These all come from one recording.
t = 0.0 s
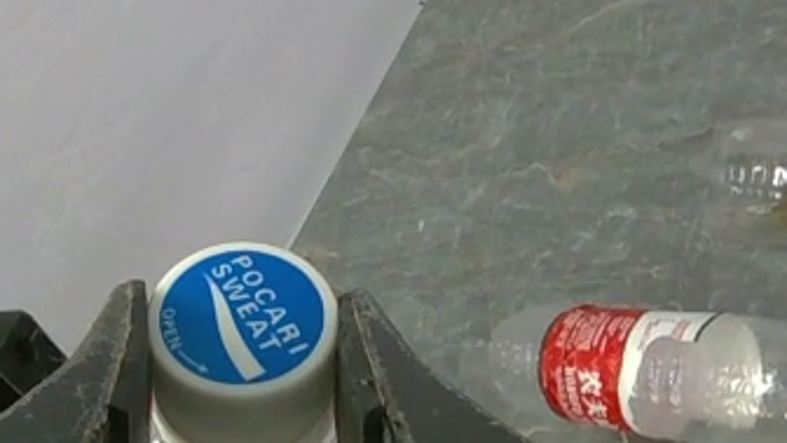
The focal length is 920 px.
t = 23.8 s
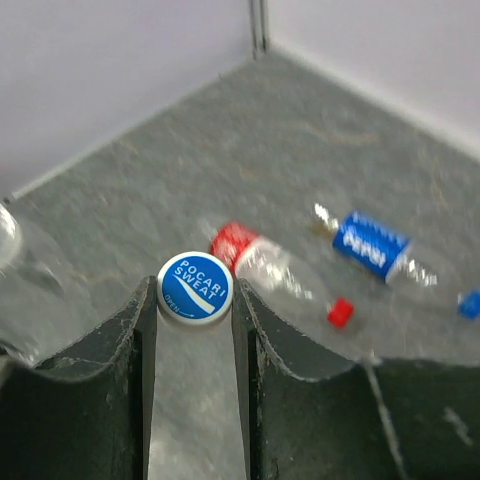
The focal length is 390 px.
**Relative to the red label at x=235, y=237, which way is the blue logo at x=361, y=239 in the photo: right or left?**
right

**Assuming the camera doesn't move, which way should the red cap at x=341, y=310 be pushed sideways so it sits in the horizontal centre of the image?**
left

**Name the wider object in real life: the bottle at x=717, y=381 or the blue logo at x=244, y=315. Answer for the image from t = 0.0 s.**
the bottle

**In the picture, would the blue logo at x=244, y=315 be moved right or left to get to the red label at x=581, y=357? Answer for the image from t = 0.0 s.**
right

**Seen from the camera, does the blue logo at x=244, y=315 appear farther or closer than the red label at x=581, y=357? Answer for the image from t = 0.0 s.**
closer

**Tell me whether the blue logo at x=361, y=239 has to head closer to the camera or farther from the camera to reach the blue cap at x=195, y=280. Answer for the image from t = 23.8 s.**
closer

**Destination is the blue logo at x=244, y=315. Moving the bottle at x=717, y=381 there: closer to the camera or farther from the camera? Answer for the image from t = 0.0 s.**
closer

